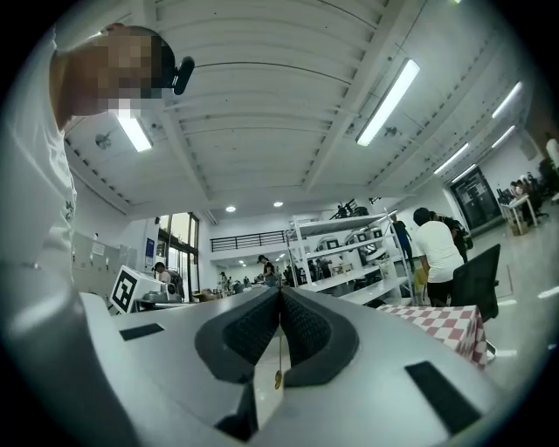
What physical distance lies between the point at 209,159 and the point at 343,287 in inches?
223.76

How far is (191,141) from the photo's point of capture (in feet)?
4.344

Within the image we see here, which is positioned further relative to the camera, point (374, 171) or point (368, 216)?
point (374, 171)

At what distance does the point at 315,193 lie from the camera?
273.7 centimetres

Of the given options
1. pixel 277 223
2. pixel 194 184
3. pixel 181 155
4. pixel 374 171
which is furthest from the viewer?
pixel 277 223

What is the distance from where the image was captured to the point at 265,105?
1.151 m

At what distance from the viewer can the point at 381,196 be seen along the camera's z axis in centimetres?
324.0

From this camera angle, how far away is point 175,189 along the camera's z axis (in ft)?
6.567

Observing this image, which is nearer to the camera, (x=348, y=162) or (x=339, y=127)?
(x=339, y=127)

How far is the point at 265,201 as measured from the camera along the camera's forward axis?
8.274ft

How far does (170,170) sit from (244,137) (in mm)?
1260

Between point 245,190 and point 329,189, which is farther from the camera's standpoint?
point 329,189

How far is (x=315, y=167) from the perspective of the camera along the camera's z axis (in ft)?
6.803

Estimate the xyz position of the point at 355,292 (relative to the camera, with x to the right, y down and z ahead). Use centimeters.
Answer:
(131.0, 121.2, 197.4)

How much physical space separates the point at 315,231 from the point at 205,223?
20.805ft

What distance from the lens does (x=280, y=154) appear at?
1.859 meters

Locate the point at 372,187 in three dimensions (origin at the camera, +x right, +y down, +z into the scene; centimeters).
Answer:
(239.6, -94.9, 299.4)

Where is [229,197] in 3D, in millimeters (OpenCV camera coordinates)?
(-964, -483, 2363)

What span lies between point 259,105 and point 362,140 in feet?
4.223

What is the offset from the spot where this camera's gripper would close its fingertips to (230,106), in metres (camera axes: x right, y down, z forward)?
(-0.527, -1.294, 0.967)

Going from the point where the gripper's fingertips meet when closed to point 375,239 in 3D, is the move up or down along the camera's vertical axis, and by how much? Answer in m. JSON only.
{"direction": "down", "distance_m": 0.212}

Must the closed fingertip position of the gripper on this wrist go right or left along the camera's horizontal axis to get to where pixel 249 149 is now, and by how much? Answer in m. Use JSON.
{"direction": "left", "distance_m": 0.431}

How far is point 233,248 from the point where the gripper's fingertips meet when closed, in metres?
6.741

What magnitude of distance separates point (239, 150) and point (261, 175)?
24.70 inches

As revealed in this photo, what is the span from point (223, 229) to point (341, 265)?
578.1 centimetres

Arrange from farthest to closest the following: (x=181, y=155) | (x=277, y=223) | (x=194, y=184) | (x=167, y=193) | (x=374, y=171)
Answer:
(x=277, y=223), (x=374, y=171), (x=167, y=193), (x=194, y=184), (x=181, y=155)

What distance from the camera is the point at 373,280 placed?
2.353 metres
